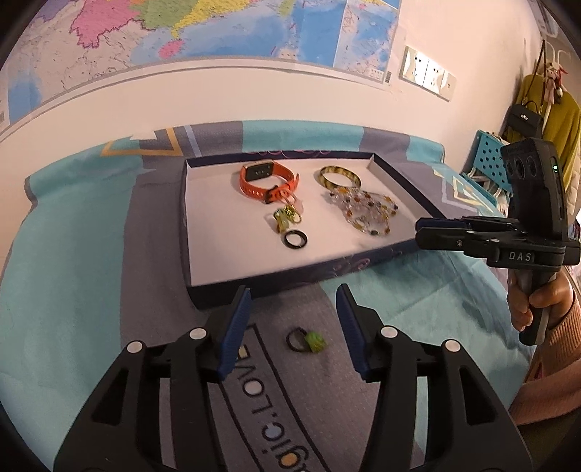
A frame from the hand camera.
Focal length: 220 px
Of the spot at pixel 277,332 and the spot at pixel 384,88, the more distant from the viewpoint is the spot at pixel 384,88.
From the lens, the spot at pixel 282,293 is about 17.2 cm away.
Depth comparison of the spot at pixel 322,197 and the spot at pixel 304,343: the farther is the spot at pixel 322,197.
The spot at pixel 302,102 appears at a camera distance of 35.0 cm.
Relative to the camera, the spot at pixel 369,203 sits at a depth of 25.8 cm.
